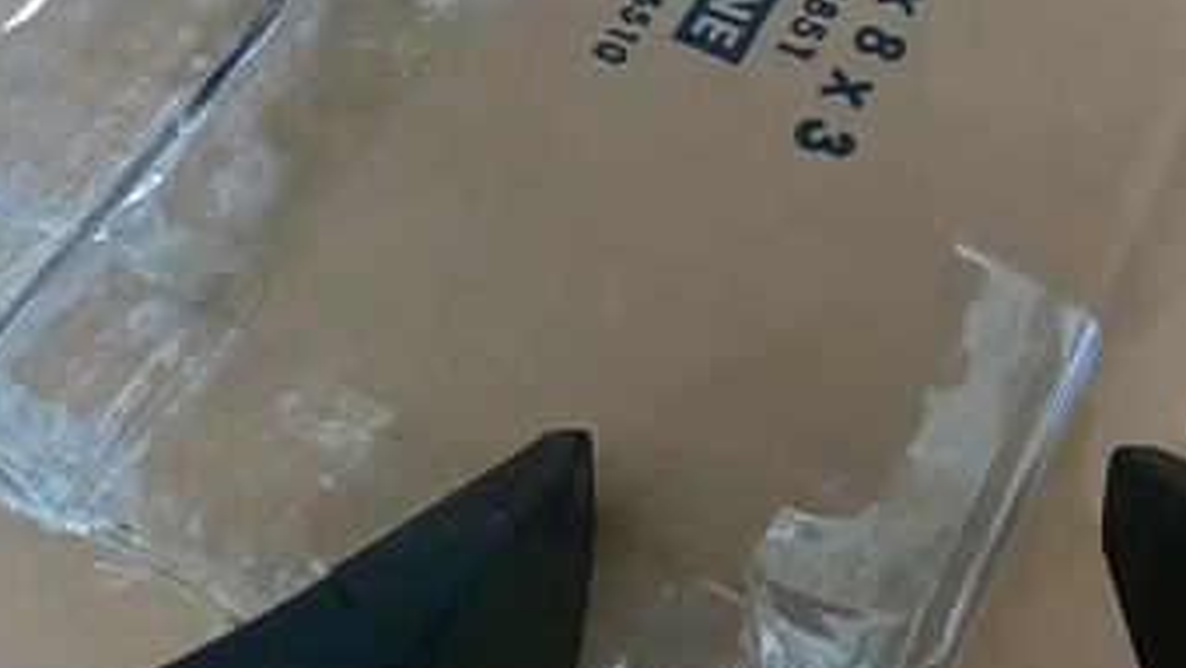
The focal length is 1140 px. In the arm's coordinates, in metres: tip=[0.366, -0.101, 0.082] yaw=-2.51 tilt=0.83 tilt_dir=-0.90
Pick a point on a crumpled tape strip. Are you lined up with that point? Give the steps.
Crumpled tape strip: pixel (939, 463)
Going straight down, the gripper lands at: (824, 498)
Gap right in the image: about 0.012 m
Gap up in the image: about 0.004 m
Image right, in the arm's axes = (cos(yaw), sin(yaw)) = (cos(-2.51), sin(-2.51)) = (-0.807, -0.590)
Image up, in the arm's axes = (-sin(yaw), cos(yaw)) = (0.590, -0.807)
Move = gap right * image right + gap up * image up = 0.012 * (-0.807, -0.590) + 0.004 * (0.590, -0.807) = (-0.007, -0.010) m
Goal = tip + move = (0.366, -0.101) + (-0.007, -0.010) = (0.359, -0.111) m
Length of the move = sqrt((-0.007)^2 + (-0.010)^2) = 0.012 m
Lined up (within 0.02 m)? 0.012 < 0.02, so yes
